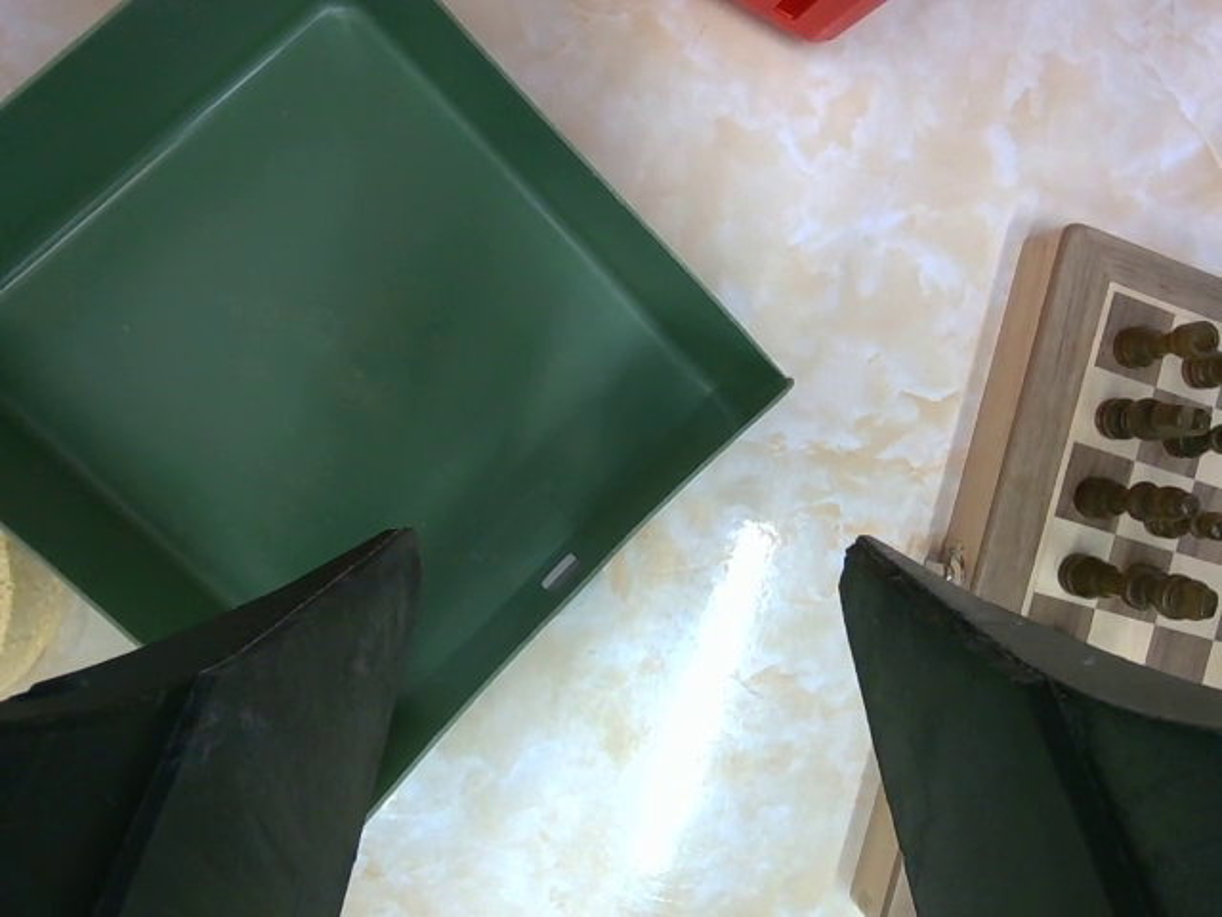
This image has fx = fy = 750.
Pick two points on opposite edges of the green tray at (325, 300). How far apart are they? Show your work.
Physical size ≈ 18.1 cm
Edge pixels: (67, 576), (532, 109)
Size in the image = sqrt((532 - 67)^2 + (576 - 109)^2) = 659 px
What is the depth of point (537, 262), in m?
0.270
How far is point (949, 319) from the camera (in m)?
0.305
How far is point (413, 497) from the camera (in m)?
0.265
